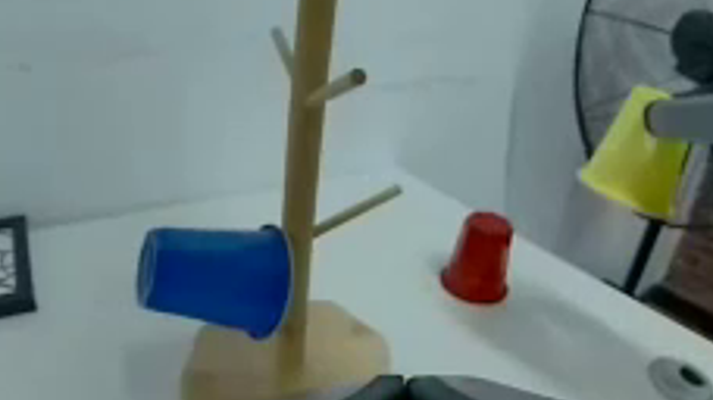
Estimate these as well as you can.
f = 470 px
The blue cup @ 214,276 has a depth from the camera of 25.0 centimetres.
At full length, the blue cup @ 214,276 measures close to 8.4 centimetres.
